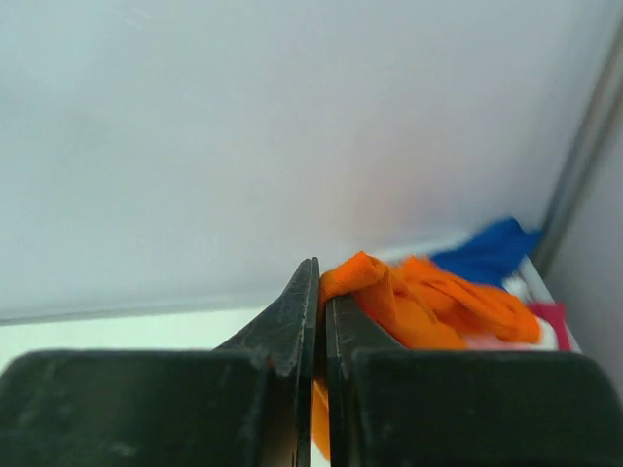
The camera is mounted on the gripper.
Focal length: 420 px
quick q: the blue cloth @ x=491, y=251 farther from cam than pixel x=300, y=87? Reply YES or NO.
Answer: YES
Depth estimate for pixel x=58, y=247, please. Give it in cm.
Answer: 63.6 centimetres
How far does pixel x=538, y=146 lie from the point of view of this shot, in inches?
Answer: 19.1 inches
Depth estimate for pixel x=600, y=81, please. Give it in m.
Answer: 0.415 metres
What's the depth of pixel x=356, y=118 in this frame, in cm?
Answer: 46.0 centimetres
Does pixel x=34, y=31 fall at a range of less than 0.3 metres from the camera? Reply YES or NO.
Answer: NO
